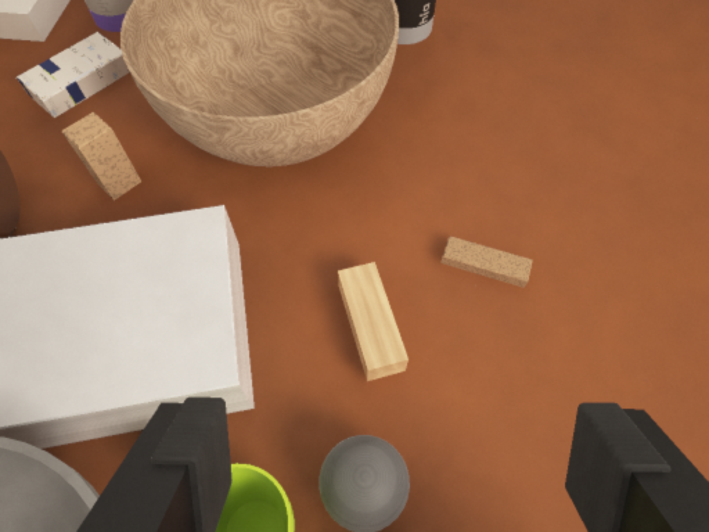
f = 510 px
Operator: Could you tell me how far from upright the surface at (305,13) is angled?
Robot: About 25°
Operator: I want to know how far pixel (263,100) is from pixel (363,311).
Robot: About 20.0 cm
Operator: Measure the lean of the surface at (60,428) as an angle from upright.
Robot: About 0°
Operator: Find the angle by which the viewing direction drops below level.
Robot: About 60°
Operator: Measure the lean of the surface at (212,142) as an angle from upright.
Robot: About 14°
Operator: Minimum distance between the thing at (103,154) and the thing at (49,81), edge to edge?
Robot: About 7.9 cm
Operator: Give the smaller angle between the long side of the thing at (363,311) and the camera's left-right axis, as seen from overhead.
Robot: About 74°
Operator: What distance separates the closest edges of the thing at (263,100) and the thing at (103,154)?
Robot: About 2.8 cm
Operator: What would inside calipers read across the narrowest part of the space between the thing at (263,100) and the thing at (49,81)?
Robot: About 6.6 cm
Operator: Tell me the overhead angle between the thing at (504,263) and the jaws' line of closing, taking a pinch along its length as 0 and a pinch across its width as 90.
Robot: About 19°
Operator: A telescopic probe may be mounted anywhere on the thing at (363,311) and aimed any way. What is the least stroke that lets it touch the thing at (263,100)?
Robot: About 7.5 cm
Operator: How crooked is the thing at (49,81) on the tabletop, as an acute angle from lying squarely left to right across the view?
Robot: About 48°
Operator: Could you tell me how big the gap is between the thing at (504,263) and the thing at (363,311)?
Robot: About 4.4 cm
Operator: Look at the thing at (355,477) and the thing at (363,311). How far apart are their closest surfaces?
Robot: About 3.4 cm
